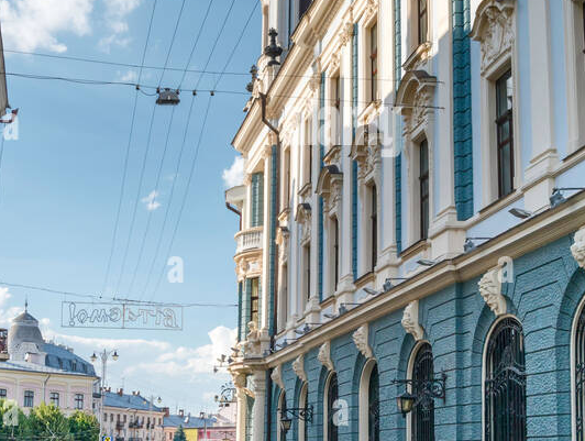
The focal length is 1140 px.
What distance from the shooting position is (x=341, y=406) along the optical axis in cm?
2875

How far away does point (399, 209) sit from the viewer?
25318 mm

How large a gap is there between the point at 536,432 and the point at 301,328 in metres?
17.9

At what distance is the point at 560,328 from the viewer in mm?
16507

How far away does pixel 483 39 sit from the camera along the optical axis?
20234mm

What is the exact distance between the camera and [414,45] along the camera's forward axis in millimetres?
24614

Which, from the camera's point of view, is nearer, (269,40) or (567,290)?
(567,290)

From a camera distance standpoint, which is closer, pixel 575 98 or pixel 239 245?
pixel 575 98

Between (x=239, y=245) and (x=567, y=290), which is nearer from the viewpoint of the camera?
(x=567, y=290)

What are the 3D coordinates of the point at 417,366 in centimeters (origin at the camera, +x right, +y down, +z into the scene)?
(261, 304, 2378)

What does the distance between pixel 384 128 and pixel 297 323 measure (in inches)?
419

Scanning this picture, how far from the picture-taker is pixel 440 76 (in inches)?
883

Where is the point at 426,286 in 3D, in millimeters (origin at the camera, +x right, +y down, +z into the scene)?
(2574, 1263, 21891)

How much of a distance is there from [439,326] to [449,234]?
180 centimetres

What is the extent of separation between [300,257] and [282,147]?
5342 millimetres

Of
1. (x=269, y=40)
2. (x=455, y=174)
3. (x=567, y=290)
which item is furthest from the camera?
(x=269, y=40)

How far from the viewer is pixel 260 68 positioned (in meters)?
43.1

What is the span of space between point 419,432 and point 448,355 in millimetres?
3094

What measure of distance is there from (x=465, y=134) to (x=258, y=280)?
23347mm

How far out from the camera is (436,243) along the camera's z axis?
21.8m

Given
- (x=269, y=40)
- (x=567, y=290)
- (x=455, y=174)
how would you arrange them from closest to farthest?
(x=567, y=290) < (x=455, y=174) < (x=269, y=40)

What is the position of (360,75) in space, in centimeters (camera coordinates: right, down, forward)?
(174, -372, 2904)

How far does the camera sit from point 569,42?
1667cm
